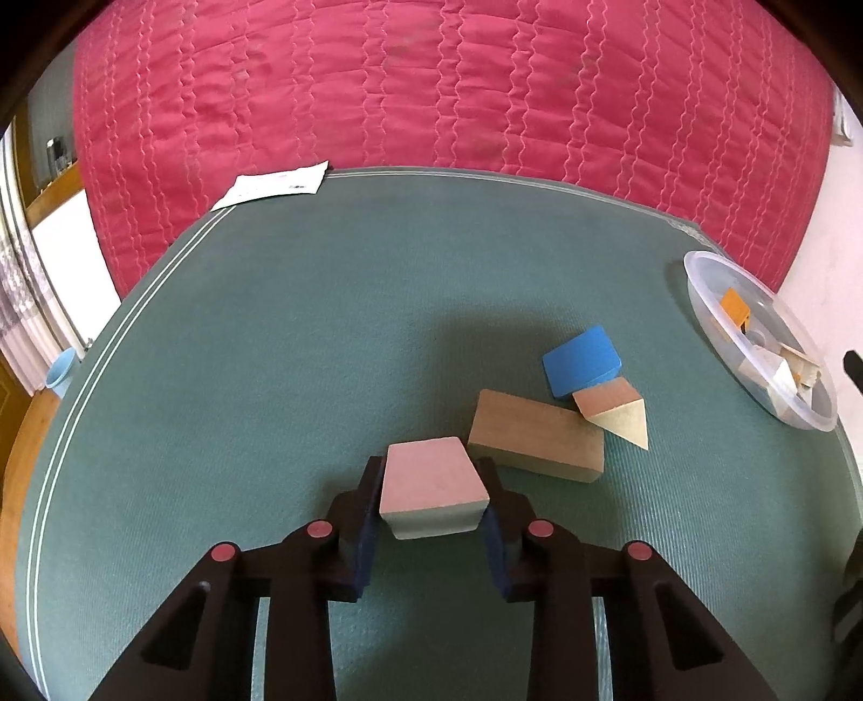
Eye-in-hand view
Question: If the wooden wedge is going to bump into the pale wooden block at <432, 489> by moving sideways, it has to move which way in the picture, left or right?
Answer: left

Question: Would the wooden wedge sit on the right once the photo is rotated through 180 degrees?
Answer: no

